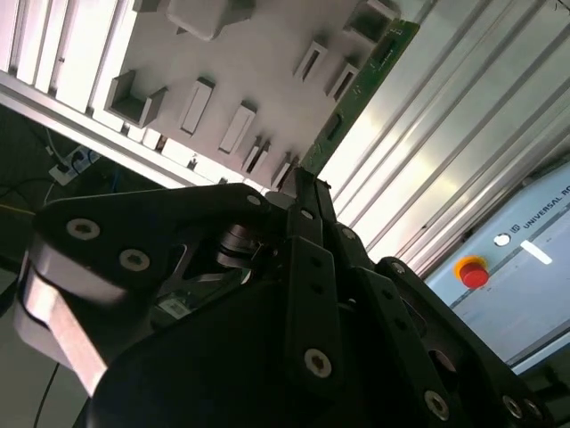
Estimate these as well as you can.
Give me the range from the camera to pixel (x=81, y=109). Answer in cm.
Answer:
around 37.1 cm
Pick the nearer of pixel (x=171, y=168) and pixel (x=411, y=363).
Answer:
pixel (x=411, y=363)
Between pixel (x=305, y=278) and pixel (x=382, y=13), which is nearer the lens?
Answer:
pixel (x=305, y=278)
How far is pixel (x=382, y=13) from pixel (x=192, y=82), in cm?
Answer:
around 18.3 cm
